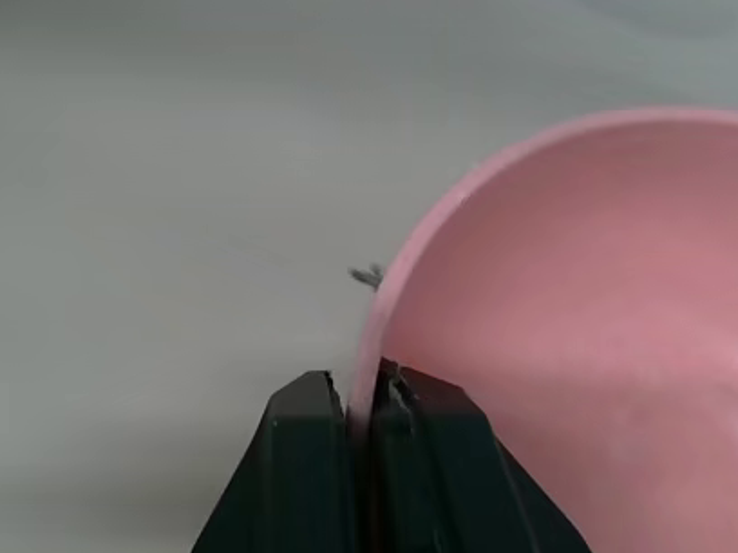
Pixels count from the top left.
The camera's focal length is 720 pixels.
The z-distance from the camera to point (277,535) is 2.4 inches.
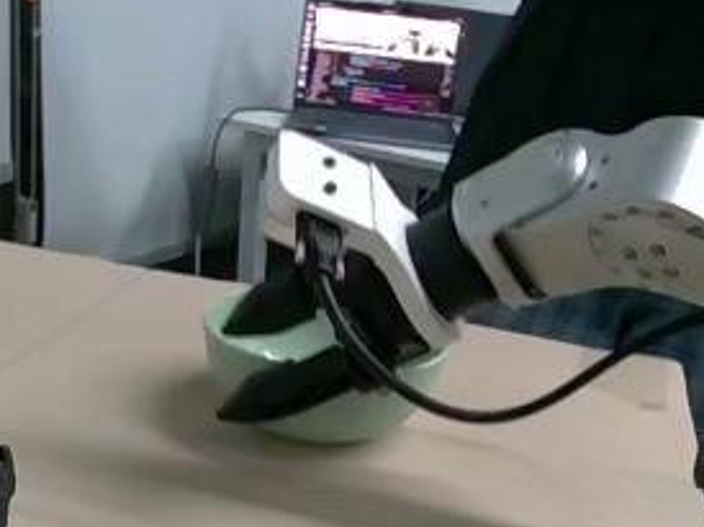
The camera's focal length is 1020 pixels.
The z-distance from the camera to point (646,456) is 21.2 inches.
